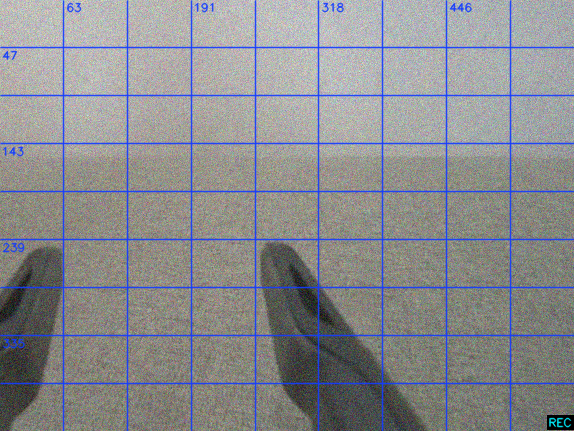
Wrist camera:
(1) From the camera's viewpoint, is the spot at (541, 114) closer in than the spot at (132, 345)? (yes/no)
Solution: no
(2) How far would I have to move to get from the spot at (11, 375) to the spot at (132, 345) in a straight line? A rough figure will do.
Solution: about 11cm
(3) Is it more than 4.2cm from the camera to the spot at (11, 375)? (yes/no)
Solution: yes
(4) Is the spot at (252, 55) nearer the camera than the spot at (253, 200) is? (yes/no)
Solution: no
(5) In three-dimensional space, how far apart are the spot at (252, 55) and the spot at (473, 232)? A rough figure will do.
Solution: about 29cm
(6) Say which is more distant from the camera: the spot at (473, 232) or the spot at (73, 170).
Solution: the spot at (73, 170)
